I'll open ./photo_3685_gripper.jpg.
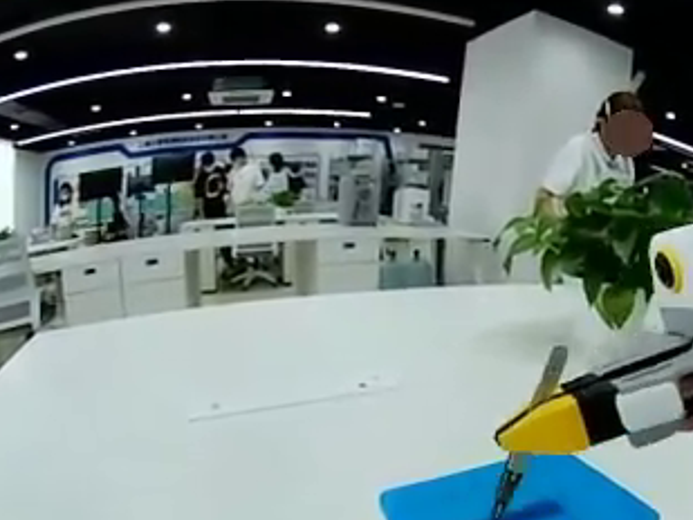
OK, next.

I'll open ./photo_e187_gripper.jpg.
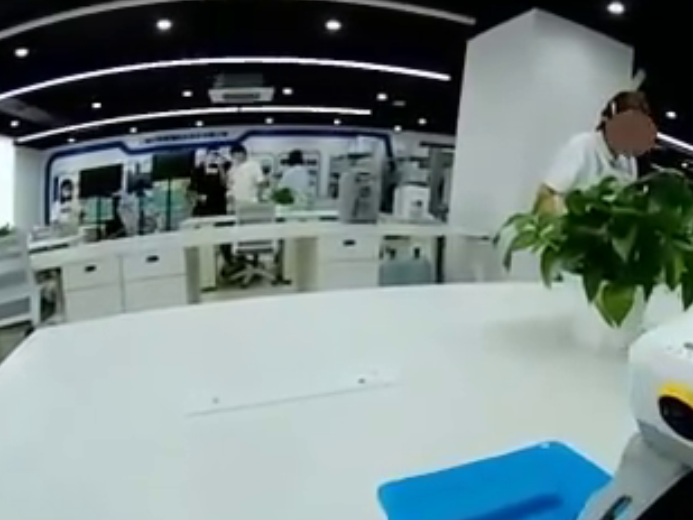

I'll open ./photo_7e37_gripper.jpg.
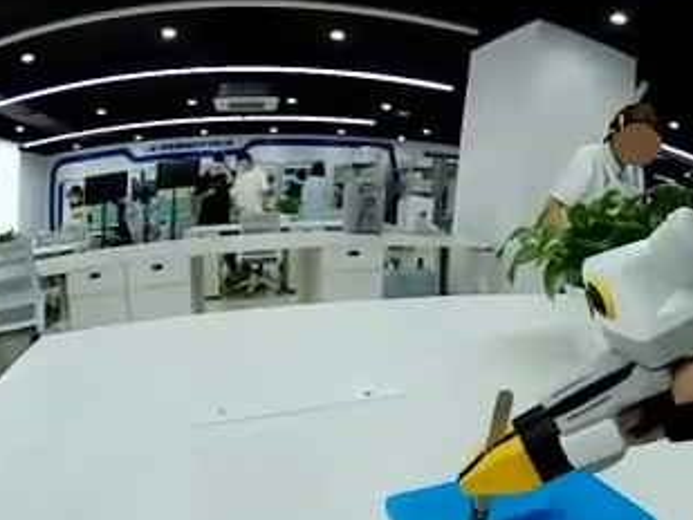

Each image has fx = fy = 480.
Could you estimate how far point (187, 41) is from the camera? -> Roughly 4.24 m.
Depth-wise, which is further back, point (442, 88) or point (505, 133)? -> Point (442, 88) is the farther one.
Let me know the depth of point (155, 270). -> 2.52 m from the camera.
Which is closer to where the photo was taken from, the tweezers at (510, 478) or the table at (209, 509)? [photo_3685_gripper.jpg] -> The tweezers.
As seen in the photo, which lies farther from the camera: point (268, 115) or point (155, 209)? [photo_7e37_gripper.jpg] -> Point (268, 115) is farther.
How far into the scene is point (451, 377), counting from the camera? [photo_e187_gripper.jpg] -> 0.62 m, roughly.
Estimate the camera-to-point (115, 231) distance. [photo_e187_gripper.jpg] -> Looks like 5.03 m.
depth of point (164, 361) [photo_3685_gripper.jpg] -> Point (164, 361) sits about 0.74 m away.
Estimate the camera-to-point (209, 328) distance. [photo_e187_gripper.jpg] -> Depth: 0.89 m.
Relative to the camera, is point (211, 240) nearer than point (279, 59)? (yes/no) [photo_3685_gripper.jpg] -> yes
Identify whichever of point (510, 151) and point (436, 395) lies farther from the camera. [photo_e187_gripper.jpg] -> It's point (510, 151).
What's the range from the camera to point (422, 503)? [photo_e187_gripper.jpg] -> Somewhere near 0.30 m.
